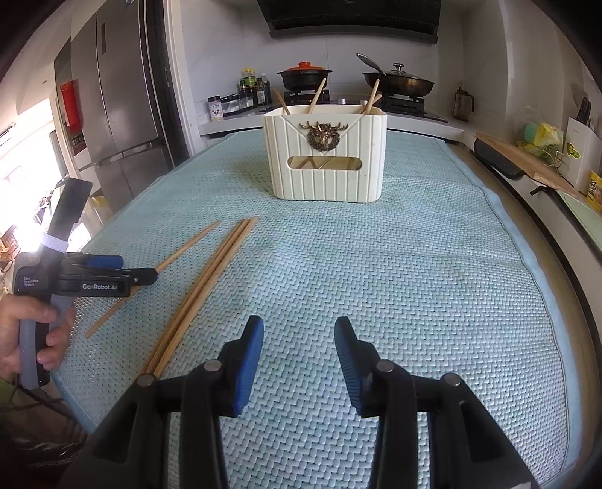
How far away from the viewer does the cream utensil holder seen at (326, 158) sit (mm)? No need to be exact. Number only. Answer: 279
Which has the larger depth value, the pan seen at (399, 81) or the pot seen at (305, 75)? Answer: pot
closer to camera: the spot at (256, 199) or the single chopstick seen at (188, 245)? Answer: single chopstick seen at (188, 245)
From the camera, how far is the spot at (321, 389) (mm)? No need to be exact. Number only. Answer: 143
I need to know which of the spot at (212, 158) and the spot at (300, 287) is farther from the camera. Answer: spot at (212, 158)
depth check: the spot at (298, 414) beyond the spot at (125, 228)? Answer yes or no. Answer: no
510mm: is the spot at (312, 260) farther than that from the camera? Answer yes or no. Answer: no
